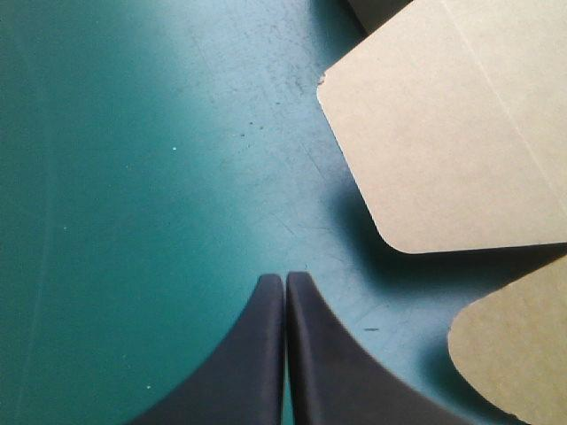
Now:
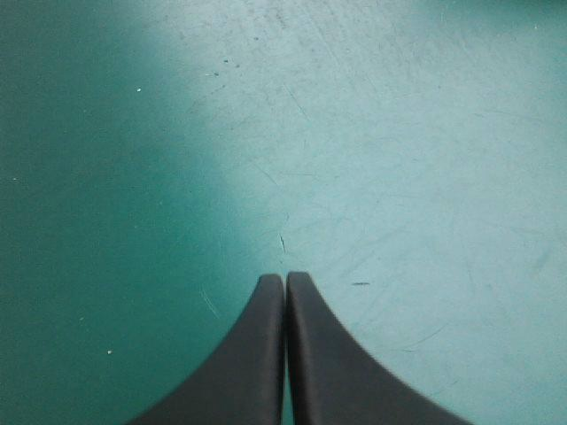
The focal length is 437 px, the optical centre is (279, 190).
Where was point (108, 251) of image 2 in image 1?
[147, 294]
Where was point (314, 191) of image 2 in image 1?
[329, 243]
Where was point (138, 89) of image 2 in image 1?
[174, 148]
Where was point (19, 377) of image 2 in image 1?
[69, 409]
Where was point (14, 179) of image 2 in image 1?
[64, 228]
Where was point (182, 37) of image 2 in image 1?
[213, 101]
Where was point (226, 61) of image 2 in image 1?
[251, 123]
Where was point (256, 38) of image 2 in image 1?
[278, 103]
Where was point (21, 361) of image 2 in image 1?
[71, 394]
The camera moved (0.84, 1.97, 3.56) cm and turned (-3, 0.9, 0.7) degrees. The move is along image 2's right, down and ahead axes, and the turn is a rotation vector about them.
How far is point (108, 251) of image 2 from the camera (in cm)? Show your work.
Same point in image 1: (147, 294)
Lens distortion: small
Without the rotation = (147, 294) rotated by (3, -0.9, -0.7) degrees = (142, 272)
Disparity in x = 142 - 108 = 34 px
Pixels from centre = 142 - 279 = -137 px
Depth = (focal length * move right - pixels from centre * move ahead) / disparity = (437 * 0.84 - (-137) * 3.56) / 34 = (367.08 - (-487.72)) / 34 = 854.8 / 34 = 25.1 cm
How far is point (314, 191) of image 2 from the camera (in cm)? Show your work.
Same point in image 1: (329, 243)
Lens distortion: small
Without the rotation = (329, 243) rotated by (3, -0.9, -0.7) degrees = (322, 219)
Disparity in y = 219 - 191 = 28 px
Pixels from centre = 219 - 190 = 29 px
Depth = (focal length * move down - pixels from centre * move ahead) / disparity = (437 * 1.97 - 29 * 3.56) / 28 = (860.89 - 103.24) / 28 = 757.65 / 28 = 27.1 cm
